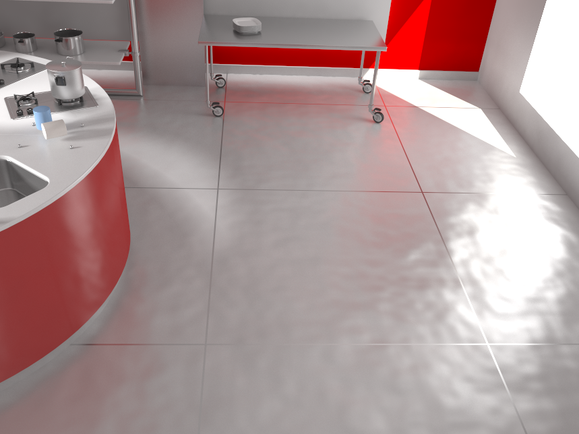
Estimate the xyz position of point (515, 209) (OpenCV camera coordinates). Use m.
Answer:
(1.62, -0.05, 4.30)

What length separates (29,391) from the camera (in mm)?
2782

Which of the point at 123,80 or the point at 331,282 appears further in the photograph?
the point at 123,80

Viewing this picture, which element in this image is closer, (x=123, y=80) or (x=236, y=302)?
(x=236, y=302)

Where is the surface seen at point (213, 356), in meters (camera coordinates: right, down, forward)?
(-0.39, 0.71, 3.02)

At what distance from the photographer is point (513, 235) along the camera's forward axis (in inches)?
159

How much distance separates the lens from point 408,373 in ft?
9.85

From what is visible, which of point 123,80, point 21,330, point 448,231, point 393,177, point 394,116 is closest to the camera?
point 21,330

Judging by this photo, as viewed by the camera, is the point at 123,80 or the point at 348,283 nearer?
the point at 348,283

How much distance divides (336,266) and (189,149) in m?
1.76

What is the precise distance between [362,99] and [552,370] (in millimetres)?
3348

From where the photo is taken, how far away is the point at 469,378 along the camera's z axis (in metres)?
3.00

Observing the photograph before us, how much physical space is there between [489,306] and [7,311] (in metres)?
2.52

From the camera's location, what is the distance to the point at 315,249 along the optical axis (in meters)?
3.79

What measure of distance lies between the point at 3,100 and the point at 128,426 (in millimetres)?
1915

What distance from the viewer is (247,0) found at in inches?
213

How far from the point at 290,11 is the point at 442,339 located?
3515 millimetres

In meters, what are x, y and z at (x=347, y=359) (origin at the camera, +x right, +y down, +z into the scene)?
(0.30, 0.73, 3.06)

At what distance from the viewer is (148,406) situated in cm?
276

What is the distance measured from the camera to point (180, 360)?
2.99m

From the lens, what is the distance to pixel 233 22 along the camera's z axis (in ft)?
16.7

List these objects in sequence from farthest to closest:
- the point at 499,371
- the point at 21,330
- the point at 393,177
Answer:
the point at 393,177, the point at 499,371, the point at 21,330

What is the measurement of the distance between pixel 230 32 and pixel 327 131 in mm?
1172
